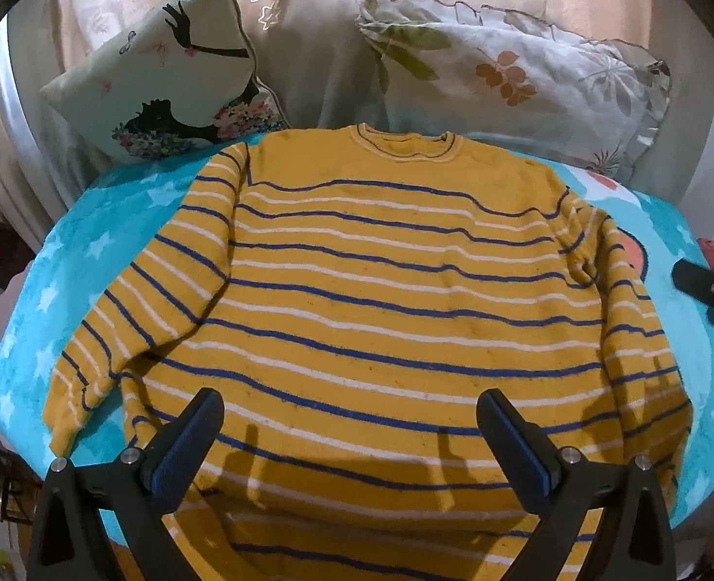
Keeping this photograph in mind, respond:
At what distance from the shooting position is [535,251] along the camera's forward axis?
0.231 m

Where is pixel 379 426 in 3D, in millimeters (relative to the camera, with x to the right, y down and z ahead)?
(13, 79, 162)

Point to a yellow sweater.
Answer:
(364,298)

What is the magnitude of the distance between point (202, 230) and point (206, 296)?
6.2 centimetres

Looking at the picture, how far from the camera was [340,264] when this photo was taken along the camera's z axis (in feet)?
0.757

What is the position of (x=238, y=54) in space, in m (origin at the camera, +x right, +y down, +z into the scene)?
(-0.140, -0.287, 0.257)

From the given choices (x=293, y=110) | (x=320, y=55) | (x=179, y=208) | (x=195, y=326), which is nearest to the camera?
(x=195, y=326)

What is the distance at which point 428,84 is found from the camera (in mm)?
304

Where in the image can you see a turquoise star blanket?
[86,239]

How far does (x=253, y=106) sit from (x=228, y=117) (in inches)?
1.53

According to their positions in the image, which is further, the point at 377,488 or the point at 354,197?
the point at 354,197

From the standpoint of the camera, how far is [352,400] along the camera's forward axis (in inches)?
6.74

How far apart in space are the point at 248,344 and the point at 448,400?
0.135 meters

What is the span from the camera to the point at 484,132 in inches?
13.55

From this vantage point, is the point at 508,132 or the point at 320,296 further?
the point at 508,132

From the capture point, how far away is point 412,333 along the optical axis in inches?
7.77

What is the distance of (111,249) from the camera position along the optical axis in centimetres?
27.2

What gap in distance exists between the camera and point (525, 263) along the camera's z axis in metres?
0.227

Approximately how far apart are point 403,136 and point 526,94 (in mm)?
178
